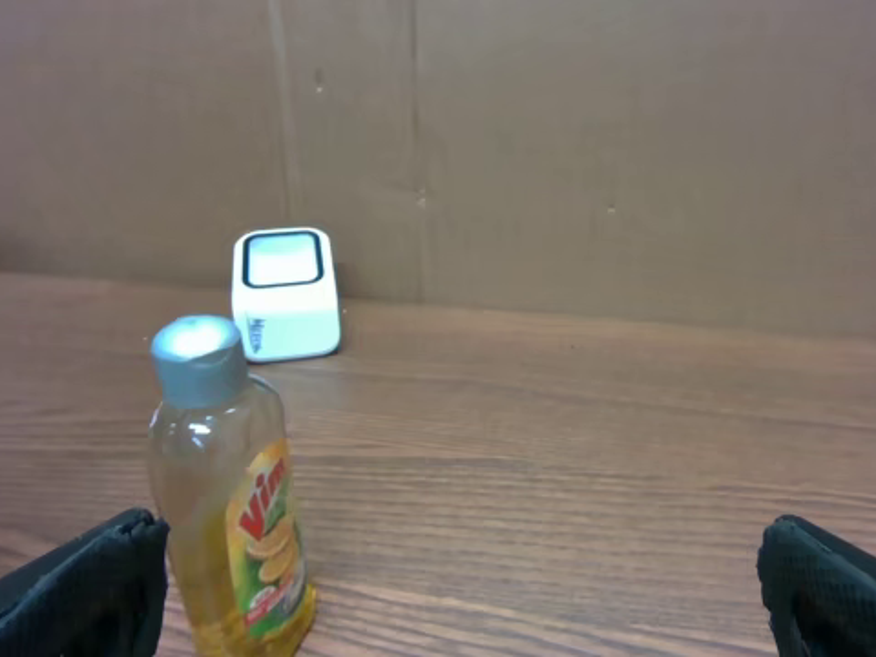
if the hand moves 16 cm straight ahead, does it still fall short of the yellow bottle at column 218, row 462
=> No.
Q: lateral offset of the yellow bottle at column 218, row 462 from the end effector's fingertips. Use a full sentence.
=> For the fingers to line up with the yellow bottle at column 218, row 462, the hand should shift 9.9 cm to the left.
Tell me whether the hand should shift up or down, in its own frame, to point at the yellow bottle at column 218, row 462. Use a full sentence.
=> To aim directly at the yellow bottle at column 218, row 462, the end effector must shift, in its own frame, down.
